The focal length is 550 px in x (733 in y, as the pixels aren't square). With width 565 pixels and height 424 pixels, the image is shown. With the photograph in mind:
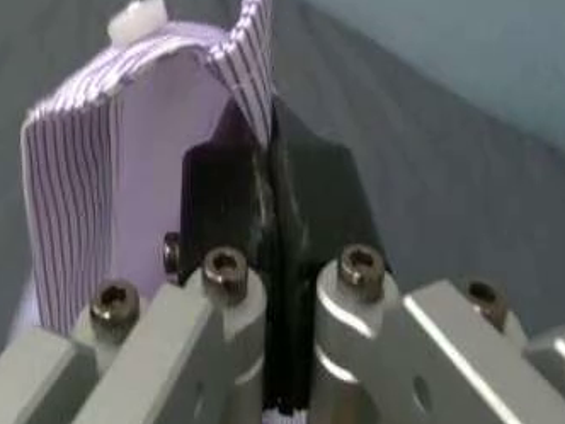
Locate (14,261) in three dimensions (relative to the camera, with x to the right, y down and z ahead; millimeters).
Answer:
(-236, 34, 461)

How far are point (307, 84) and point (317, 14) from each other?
0.099m

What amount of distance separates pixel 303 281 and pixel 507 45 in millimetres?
482

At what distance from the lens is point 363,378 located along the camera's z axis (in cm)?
9.0

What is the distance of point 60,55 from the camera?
1.845 ft

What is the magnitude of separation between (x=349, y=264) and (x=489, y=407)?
0.094ft

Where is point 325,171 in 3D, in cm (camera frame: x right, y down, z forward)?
(0.8, -0.6, 11.5)

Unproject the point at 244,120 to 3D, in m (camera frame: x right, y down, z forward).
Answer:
(-0.009, -0.016, 0.127)

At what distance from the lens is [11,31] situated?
57.5 cm

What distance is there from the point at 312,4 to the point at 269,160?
1.775 ft

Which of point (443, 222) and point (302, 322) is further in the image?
point (443, 222)

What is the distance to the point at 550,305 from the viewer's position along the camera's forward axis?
18.44 inches

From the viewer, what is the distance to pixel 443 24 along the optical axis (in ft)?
1.800

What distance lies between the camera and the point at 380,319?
0.088 meters

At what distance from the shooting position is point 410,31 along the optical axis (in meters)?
0.575

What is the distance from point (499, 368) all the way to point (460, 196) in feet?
1.502

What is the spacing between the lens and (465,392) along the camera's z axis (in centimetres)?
7.1

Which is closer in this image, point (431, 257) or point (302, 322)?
point (302, 322)

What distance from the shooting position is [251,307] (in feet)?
0.301
